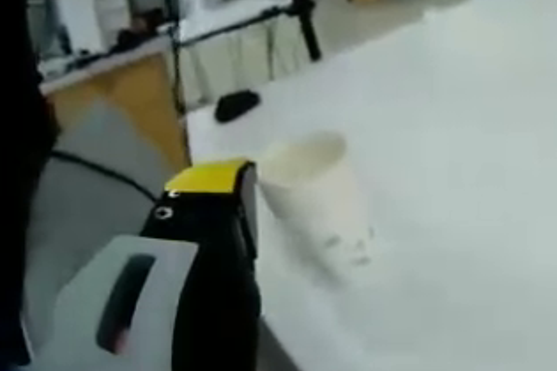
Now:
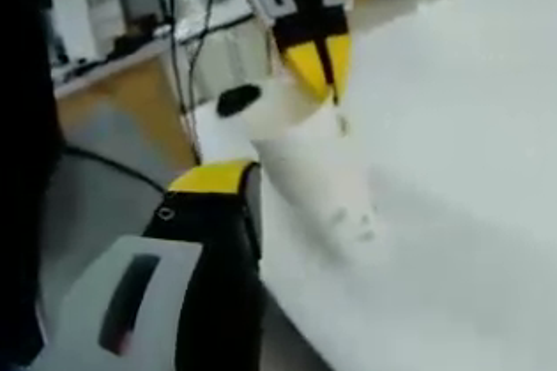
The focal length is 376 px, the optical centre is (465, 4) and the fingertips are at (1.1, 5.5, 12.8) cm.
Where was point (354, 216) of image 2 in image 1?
[349, 240]
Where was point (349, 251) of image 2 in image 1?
[343, 273]
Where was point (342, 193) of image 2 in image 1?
[337, 218]
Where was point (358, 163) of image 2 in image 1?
[355, 183]
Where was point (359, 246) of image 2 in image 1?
[354, 269]
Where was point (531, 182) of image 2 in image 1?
[533, 205]
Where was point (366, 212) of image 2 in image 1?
[362, 237]
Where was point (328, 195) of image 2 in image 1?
[322, 218]
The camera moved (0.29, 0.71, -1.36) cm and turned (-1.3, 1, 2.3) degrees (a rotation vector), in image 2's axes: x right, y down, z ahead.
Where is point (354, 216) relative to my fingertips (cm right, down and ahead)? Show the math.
Same point in image 1: (349, 240)
Lens distortion: too large to triangulate
Depth by eye ≈ 22.7 cm
Right of the camera ≈ -7.9 cm
Down from the camera ≈ 15.0 cm
Offset = (right, down, depth) − fingertips = (-7.9, 15.0, 22.7) − (1.1, 5.5, 12.8) = (-9.0, 9.5, 9.9) cm
Would the fingertips close on that exact spot? no
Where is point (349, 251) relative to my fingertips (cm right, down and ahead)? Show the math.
Same point in image 1: (343, 273)
Lens distortion: too large to triangulate
Depth by eye ≈ 23.2 cm
Right of the camera ≈ -8.9 cm
Down from the camera ≈ 18.9 cm
Offset = (right, down, depth) − fingertips = (-8.9, 18.9, 23.2) − (1.1, 5.5, 12.8) = (-10.0, 13.4, 10.4) cm
Would the fingertips close on that exact spot? no
